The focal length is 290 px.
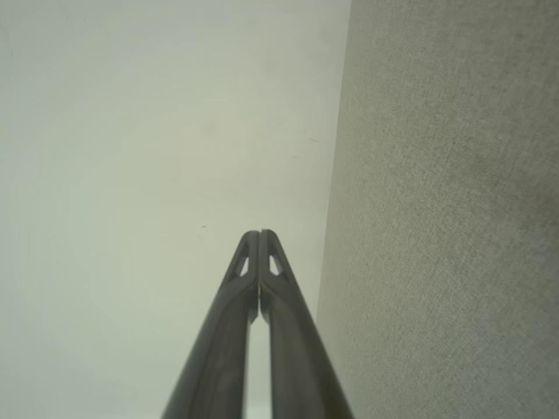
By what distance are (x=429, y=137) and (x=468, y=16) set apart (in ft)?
0.215

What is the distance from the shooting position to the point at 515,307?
0.438 ft

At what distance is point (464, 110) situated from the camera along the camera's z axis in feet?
0.530

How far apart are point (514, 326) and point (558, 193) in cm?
6.6

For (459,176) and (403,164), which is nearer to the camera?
(459,176)

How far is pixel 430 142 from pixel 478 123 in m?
0.040

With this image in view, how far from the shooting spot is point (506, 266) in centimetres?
13.8

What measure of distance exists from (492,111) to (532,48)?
1.14 inches

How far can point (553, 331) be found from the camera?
0.116 metres

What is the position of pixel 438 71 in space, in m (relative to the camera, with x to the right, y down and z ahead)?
(0.098, -0.085, 0.183)

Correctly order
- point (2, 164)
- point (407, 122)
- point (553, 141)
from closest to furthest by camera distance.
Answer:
1. point (553, 141)
2. point (407, 122)
3. point (2, 164)

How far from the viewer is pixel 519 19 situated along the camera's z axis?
12.8 centimetres

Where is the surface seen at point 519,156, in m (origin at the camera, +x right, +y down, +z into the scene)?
(0.107, -0.023, 0.130)

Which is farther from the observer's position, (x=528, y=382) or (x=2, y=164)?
(x=2, y=164)

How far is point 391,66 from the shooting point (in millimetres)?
240

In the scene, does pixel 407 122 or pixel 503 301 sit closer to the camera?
pixel 503 301

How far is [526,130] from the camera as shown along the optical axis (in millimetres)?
127

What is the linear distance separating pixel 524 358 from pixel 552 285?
40 mm

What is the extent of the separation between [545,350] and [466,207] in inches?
3.00

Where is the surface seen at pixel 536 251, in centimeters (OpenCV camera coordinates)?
(11.2, 1.8, 12.3)

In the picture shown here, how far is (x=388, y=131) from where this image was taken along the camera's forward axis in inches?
9.78

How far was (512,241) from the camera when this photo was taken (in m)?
0.134

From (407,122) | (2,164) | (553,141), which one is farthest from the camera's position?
(2,164)
